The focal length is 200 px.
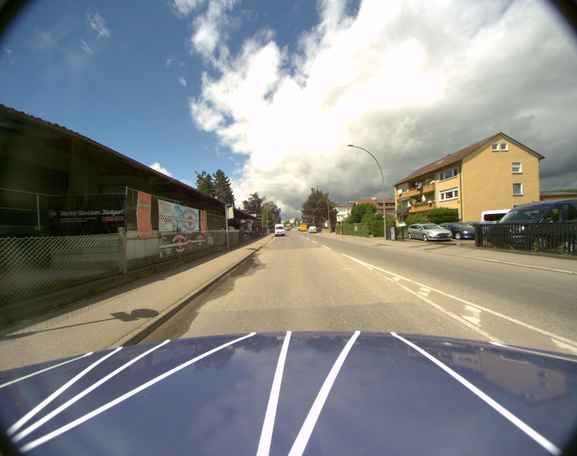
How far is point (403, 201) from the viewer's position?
37.9 m

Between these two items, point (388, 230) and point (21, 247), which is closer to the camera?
point (21, 247)

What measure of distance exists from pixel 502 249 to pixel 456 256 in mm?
2083

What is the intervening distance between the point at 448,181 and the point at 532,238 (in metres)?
22.8

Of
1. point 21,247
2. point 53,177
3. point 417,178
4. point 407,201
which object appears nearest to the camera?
point 21,247

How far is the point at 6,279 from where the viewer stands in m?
6.05

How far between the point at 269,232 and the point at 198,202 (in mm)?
35617

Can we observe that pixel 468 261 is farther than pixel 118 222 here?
Yes

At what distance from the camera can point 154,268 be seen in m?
7.72

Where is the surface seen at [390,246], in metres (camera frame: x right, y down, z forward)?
(8.03, 1.30, 16.11)

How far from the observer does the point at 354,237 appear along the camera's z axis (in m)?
29.1

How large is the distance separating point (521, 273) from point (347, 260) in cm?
575

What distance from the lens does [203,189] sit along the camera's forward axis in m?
65.5

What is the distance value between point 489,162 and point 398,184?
44.7ft

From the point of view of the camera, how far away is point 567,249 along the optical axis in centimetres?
755

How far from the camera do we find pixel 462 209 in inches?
1003

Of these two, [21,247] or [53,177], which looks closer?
[21,247]

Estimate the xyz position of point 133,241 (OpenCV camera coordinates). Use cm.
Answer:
(-565, 42, 734)

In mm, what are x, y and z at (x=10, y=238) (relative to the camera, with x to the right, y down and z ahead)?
(-8135, 231, 5903)

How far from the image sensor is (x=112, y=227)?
22.2 feet

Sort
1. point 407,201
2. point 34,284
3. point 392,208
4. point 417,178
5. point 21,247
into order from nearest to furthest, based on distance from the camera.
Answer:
1. point 34,284
2. point 21,247
3. point 417,178
4. point 407,201
5. point 392,208

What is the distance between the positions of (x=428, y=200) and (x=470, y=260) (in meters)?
28.5

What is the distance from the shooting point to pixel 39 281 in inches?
233
